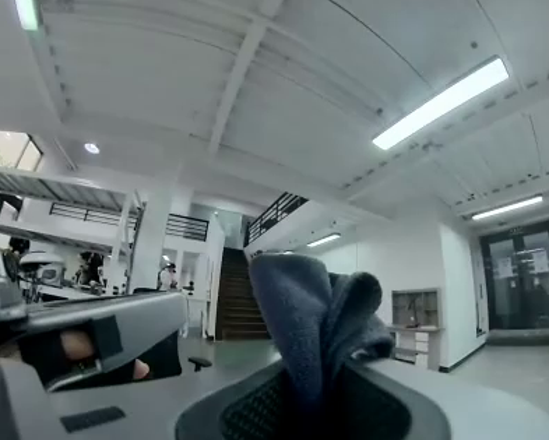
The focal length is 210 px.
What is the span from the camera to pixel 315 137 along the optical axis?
7.631 feet

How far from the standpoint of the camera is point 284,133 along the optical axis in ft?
7.668

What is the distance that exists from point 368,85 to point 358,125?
0.478 meters

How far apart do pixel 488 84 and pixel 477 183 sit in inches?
93.38

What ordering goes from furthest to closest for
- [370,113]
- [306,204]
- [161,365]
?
[306,204]
[370,113]
[161,365]

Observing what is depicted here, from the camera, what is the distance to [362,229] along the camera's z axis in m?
4.296

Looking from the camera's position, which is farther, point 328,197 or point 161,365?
point 328,197

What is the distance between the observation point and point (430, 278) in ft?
8.576

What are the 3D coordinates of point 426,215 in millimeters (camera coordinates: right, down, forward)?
(2525, -136, 2973)

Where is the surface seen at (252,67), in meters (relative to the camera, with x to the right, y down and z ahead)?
(-0.231, -1.278, 1.642)

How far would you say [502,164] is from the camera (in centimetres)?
184.3

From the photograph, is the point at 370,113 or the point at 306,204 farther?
the point at 306,204

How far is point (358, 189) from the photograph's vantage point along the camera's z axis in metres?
2.901

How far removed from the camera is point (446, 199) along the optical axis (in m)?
2.998

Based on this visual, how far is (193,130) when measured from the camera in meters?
2.431

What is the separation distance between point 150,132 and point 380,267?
4.155 metres

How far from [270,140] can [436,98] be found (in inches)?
69.69
